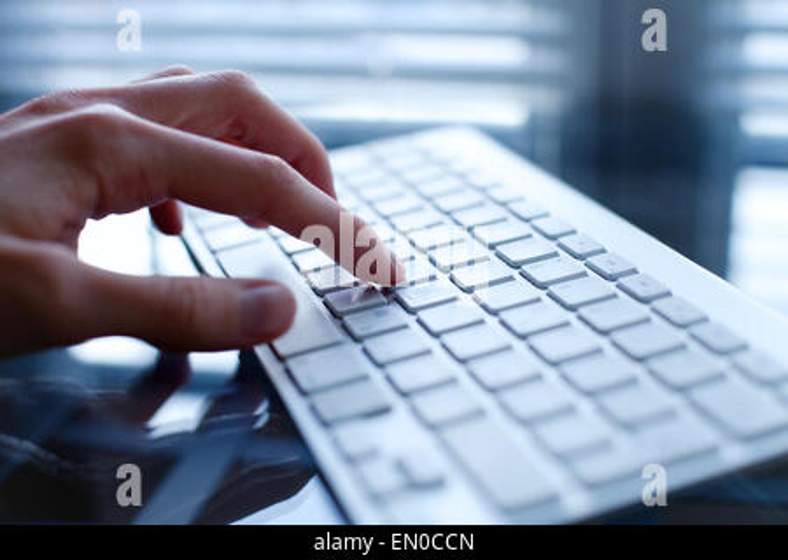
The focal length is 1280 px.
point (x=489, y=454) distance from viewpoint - 31.5 centimeters
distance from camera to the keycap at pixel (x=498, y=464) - 31.2 centimeters
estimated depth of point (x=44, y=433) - 37.3 centimeters
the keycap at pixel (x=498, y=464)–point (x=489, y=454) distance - 0.4 centimeters
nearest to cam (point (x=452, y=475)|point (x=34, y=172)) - Point (x=452, y=475)
